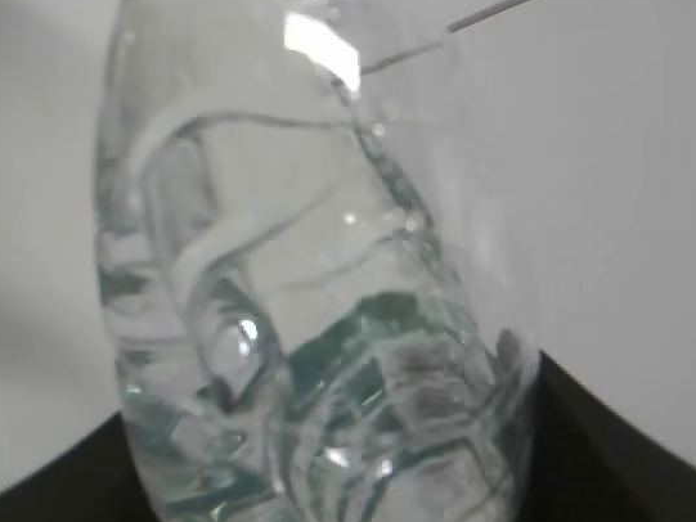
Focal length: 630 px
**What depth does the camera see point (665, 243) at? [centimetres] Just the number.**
30.0

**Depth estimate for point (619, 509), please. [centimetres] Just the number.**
6.9

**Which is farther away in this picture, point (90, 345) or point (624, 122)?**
point (624, 122)

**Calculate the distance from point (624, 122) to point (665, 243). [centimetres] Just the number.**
7.1

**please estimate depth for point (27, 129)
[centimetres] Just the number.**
25.9

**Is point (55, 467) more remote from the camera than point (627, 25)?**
no

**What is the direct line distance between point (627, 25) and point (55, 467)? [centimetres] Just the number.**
36.0

